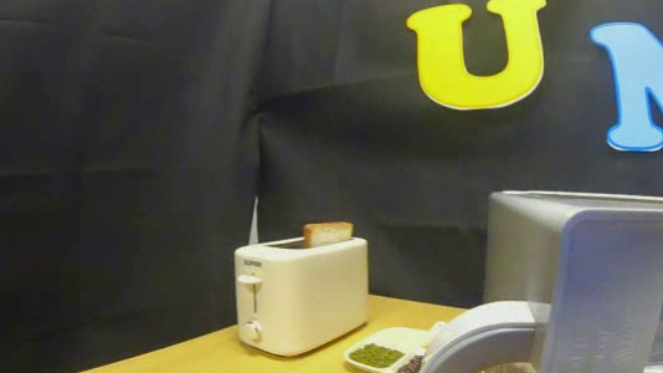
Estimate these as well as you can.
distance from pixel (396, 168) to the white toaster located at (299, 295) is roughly 17 in
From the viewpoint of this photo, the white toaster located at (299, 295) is 20 in away.
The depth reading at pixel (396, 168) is 34 in.
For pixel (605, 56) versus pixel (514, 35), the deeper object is pixel (514, 35).
